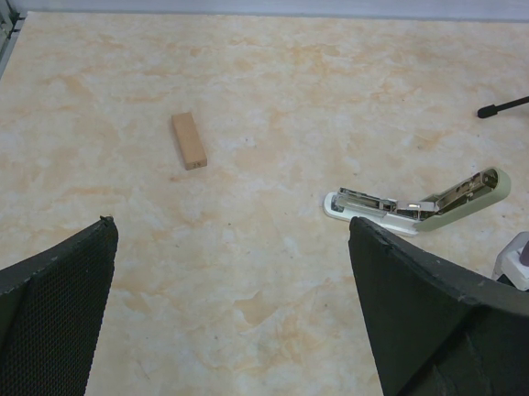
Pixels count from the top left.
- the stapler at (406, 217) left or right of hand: right
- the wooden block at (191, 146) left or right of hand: left
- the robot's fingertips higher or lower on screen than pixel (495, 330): higher
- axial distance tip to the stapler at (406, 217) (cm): 15.1
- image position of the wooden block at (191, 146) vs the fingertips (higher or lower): higher
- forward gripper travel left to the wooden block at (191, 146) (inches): 9.7
